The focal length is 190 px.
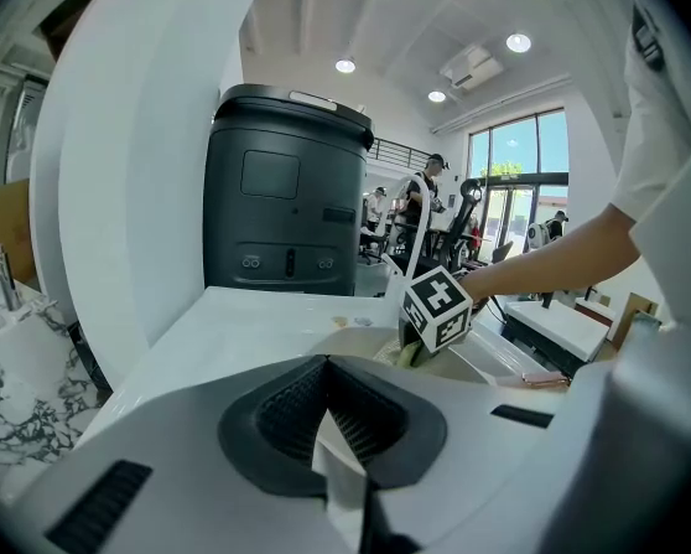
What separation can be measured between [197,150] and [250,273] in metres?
0.346

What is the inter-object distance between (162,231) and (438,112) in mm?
8407

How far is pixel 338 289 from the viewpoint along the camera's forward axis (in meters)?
0.660

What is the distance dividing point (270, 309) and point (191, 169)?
0.349 meters

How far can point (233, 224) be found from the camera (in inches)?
17.37

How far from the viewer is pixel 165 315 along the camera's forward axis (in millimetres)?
251

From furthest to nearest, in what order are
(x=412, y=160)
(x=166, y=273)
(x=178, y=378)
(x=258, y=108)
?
1. (x=412, y=160)
2. (x=258, y=108)
3. (x=166, y=273)
4. (x=178, y=378)

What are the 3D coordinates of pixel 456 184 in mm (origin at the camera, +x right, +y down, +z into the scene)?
(3950, -3178, 5632)

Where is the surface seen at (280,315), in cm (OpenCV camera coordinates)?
(-13.8, 8.4, 38.4)

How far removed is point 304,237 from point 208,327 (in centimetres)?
35.0

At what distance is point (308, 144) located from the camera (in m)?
0.446

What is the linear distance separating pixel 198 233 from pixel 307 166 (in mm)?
341

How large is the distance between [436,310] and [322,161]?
19.47 inches

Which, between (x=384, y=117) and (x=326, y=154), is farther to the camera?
(x=384, y=117)

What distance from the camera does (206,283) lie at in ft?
1.537

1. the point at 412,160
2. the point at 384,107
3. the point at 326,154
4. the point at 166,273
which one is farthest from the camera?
the point at 412,160

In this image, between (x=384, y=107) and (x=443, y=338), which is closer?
(x=443, y=338)

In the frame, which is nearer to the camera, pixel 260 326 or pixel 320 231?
pixel 260 326

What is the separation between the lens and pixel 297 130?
1.371ft

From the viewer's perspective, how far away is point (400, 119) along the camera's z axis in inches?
197.01

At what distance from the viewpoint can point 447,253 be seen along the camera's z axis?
1.349 m

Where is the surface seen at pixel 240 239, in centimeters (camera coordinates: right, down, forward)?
(-28.8, -10.0, 46.2)

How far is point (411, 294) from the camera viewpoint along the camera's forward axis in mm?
228
